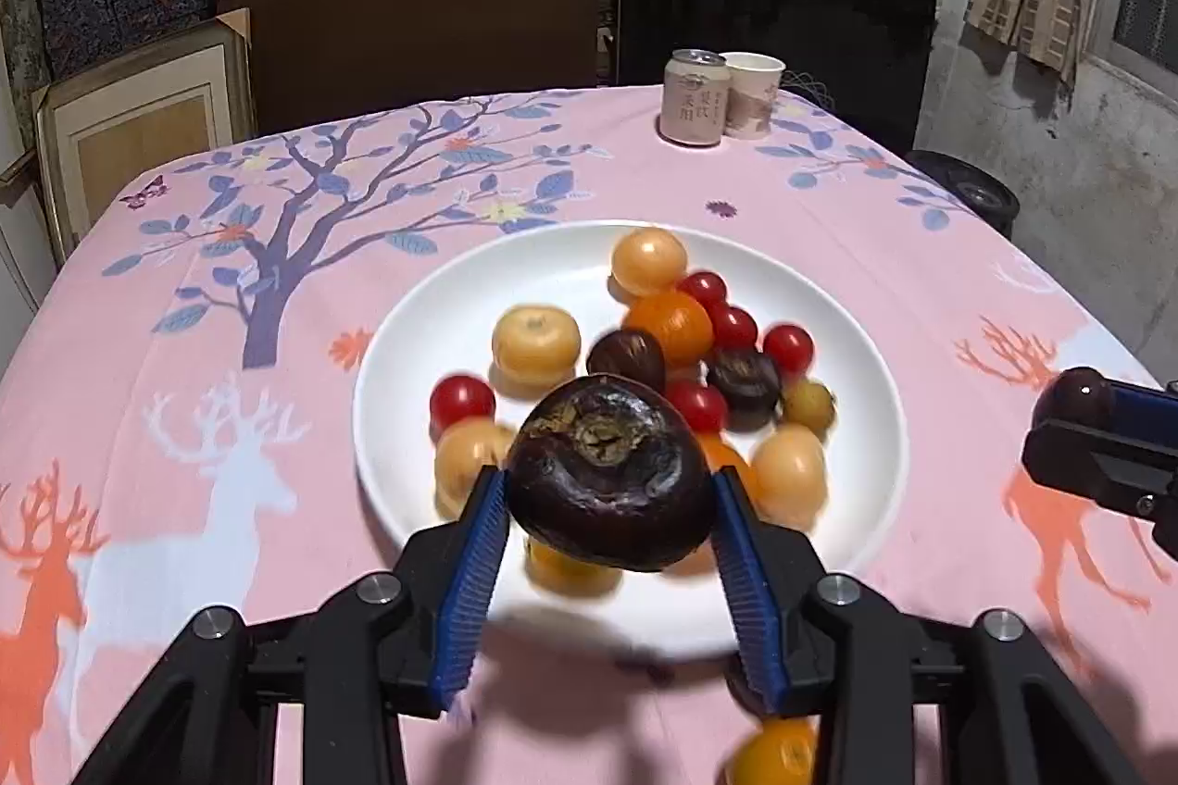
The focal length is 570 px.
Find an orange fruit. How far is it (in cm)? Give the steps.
Position in the image: (673, 318)
Edges: (642, 296), (703, 355)
Size in the image = √((703 − 642)² + (355 − 296)²) = 85 px
Physical size ≈ 4.2 cm
Depth = focal length × physical size / size in the image = 570 × 4.2 / 85 = 28.2 cm
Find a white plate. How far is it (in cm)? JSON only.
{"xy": [437, 330], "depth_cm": 29.2}
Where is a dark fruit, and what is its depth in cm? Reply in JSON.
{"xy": [607, 468], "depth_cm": 11.3}
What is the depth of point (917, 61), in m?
1.419
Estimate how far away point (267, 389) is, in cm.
27.6
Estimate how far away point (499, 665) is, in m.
0.188
